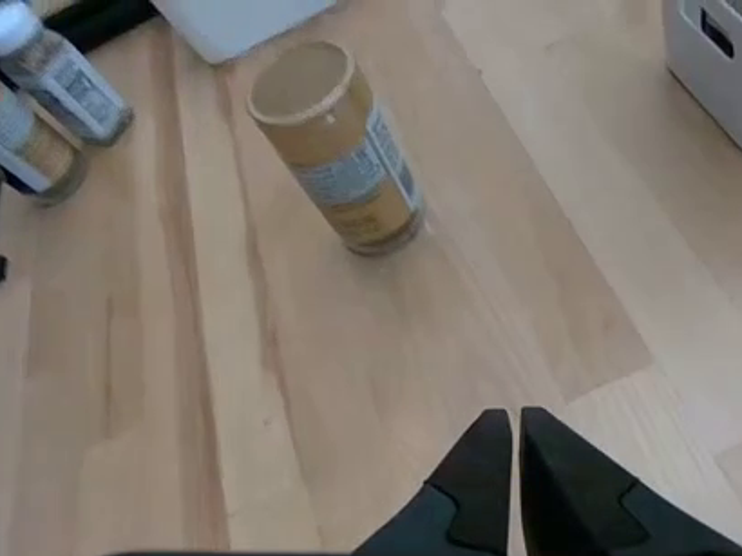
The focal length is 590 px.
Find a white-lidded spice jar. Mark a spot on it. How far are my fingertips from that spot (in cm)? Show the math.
Where the fingertips would meet: at (511, 428), depth ≈ 10.9 cm
White-lidded spice jar: at (44, 62), depth ≈ 44.4 cm
Ahead = object depth − fingertip depth = 44.4 − 10.9 = 33.5 cm
Right of the fingertips ≈ -32.7 cm
Down from the fingertips ≈ -22.4 cm
Distance = √(ahead² + right² + down²) = √(33.5² + (-32.7)² + (-22.4)²) = 51.9 cm
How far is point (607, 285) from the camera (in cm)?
30.9
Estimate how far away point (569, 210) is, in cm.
33.8
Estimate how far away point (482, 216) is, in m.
0.35
